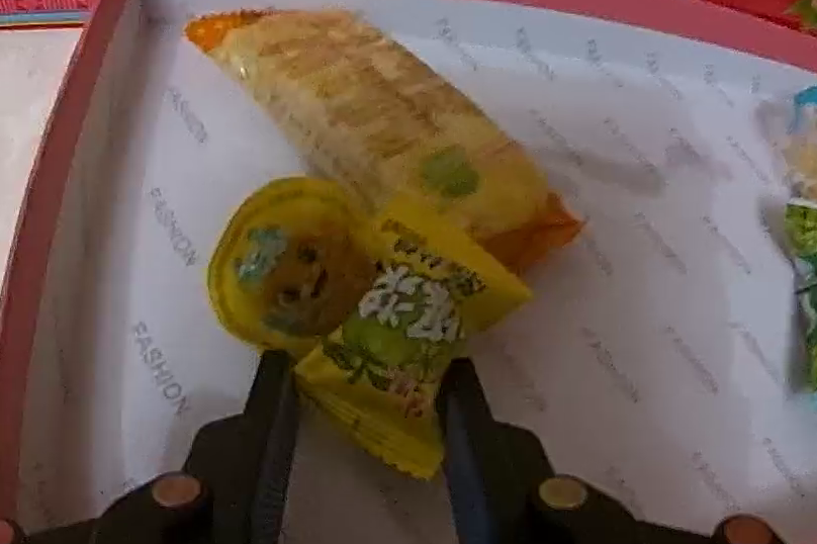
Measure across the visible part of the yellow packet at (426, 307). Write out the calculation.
Physical span ≈ 4.5 cm
Opposite edges: (355, 438), (467, 235)
Span in pixels = √((467 − 355)² + (438 − 235)²) = 232 px
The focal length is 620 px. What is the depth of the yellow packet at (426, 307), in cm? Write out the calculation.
Distance = focal length × physical span / span in pixels = 620 × 4.5 / 232 = 12.0 cm
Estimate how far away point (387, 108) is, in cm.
14.4
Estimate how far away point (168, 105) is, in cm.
16.2
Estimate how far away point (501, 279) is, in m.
0.116
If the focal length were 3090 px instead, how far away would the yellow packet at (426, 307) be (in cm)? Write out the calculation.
Distance = focal length × physical span / span in pixels = 3090 × 4.5 / 232 = 59.9 cm
